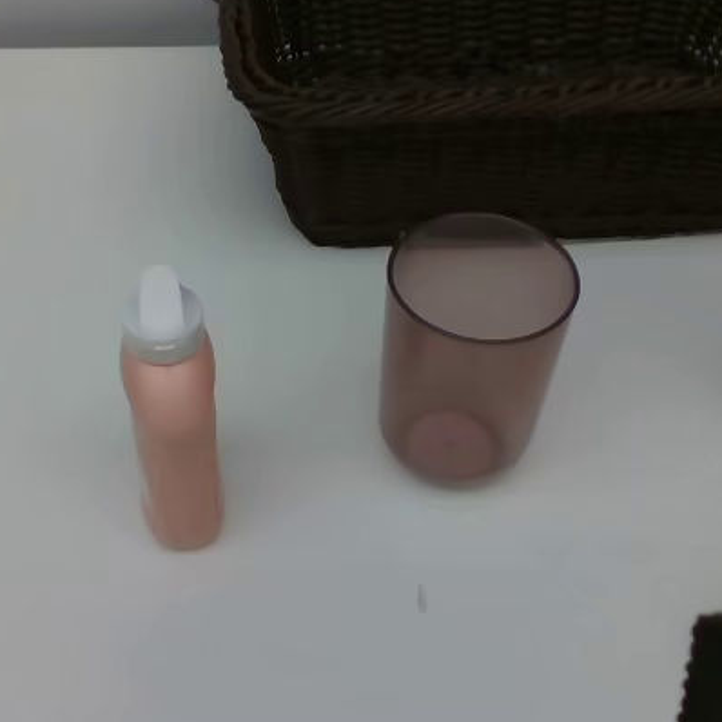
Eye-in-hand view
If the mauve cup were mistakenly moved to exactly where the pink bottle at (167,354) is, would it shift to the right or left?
left
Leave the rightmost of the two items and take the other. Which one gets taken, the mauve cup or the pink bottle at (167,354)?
the pink bottle
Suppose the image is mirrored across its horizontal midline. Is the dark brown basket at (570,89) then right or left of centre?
right
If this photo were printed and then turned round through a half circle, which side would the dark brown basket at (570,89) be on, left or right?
left
